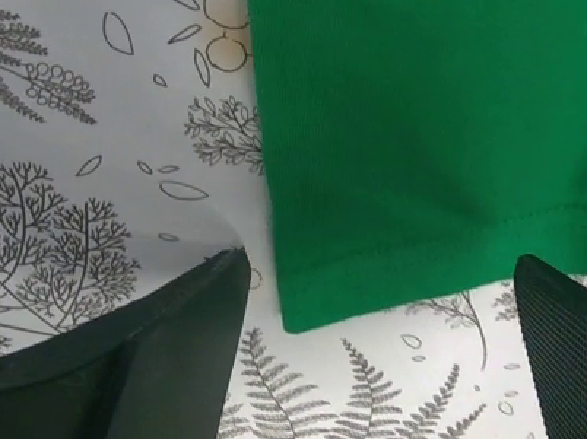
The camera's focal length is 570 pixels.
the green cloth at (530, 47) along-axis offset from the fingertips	3.2 cm
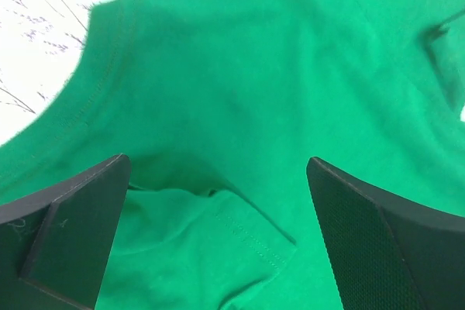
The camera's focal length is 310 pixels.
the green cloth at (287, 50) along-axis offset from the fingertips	9.4 cm
